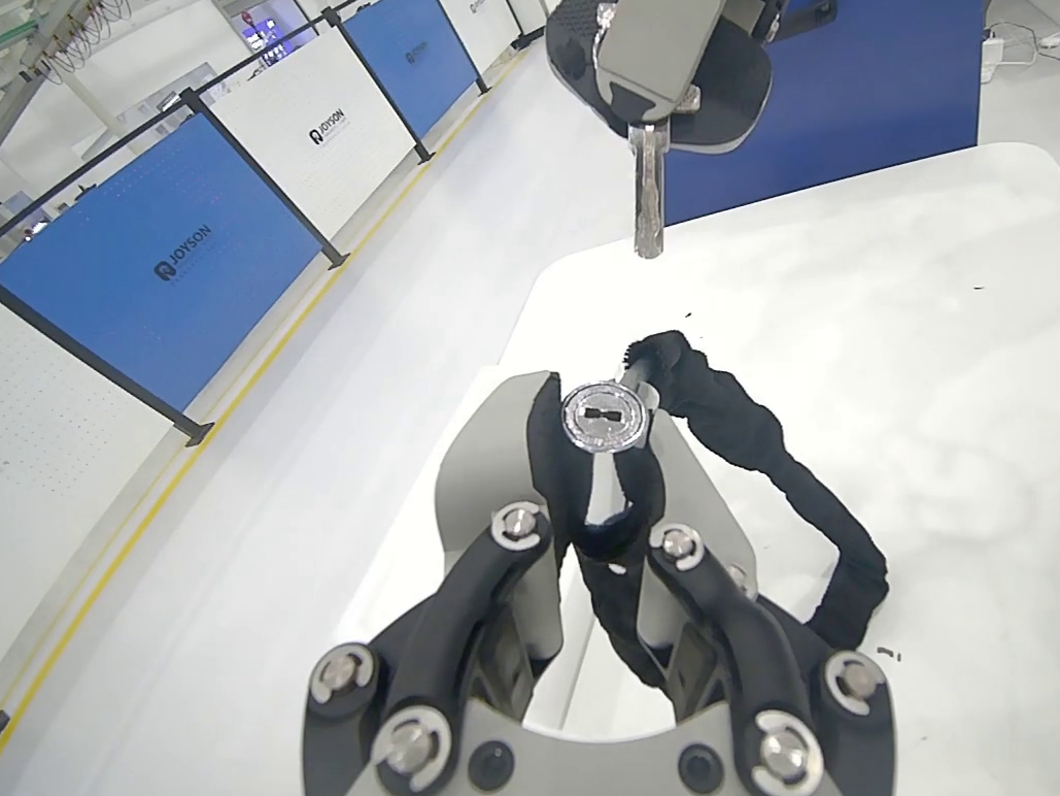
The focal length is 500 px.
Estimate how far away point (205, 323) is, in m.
2.55
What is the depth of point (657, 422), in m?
0.11
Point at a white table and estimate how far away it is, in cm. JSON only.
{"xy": [998, 363], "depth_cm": 34.5}
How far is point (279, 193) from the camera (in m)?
2.92
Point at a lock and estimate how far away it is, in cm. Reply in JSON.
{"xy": [603, 415], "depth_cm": 10.6}
